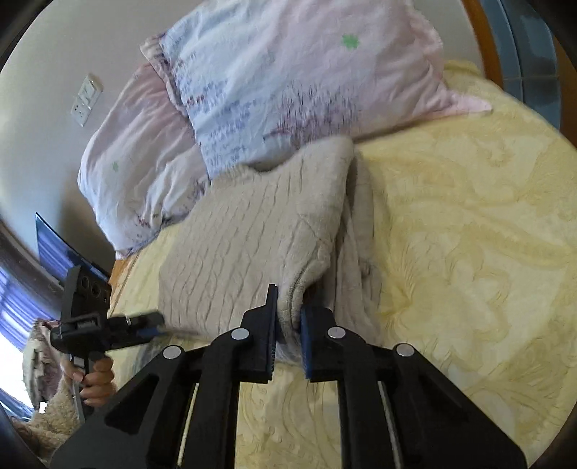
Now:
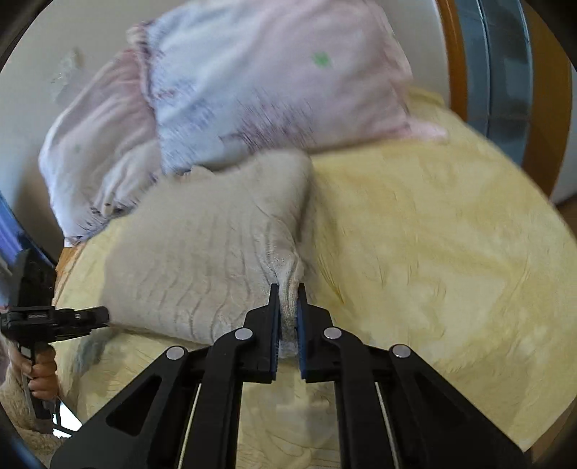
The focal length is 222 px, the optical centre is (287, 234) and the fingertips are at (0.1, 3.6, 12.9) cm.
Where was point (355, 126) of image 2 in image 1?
[398, 107]
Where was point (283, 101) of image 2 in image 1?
[321, 90]
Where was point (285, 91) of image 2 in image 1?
[320, 80]
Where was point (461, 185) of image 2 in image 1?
[514, 162]
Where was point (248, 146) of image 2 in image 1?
[292, 141]
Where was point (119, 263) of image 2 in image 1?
[170, 272]
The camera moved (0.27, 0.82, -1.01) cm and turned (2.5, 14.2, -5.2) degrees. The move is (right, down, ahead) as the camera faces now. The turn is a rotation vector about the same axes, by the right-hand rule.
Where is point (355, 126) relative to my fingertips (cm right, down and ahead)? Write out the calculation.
In image 1: (398, 107)
Lens distortion: too large to triangulate
Depth by eye: about 26.4 cm
Right of the camera: about 9.0 cm
Down from the camera: about -14.5 cm
Offset = (right, down, depth) - fingertips = (9.0, -14.5, 26.4) - (0.1, 3.6, 12.9) = (8.9, -18.1, 13.5) cm
Would closing now pinch that exact spot? no
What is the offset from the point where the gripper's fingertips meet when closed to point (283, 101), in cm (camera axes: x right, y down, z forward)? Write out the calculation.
In image 1: (321, 90)
Lens distortion: too large to triangulate
Depth by eye: about 24.8 cm
Right of the camera: about -0.5 cm
Down from the camera: about -17.2 cm
Offset = (right, down, depth) - fingertips = (-0.5, -17.2, 24.8) - (0.1, 3.6, 12.9) = (-0.6, -20.8, 11.9) cm
Would closing now pinch that exact spot? no
